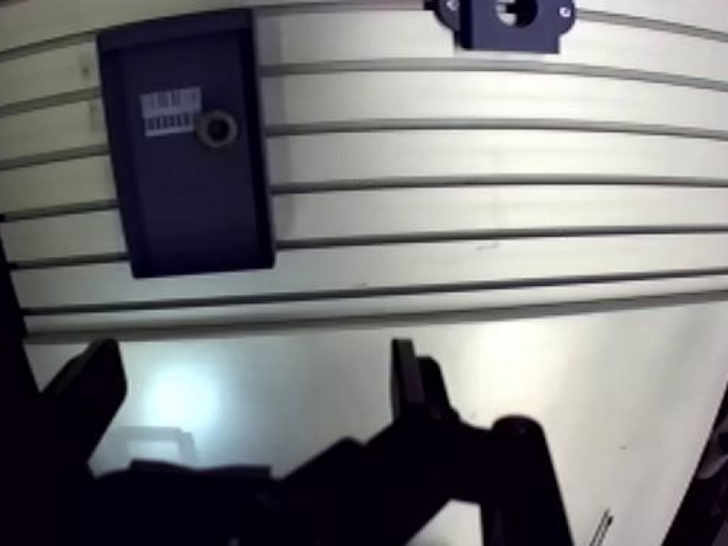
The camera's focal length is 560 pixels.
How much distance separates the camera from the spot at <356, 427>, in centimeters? 55 centimetres.
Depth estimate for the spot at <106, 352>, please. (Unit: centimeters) 16 centimetres.
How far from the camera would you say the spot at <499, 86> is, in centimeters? 44 centimetres.
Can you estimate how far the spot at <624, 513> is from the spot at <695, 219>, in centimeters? 41 centimetres.
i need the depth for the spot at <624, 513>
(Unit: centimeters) 65 centimetres.
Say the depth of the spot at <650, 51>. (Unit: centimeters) 43 centimetres.
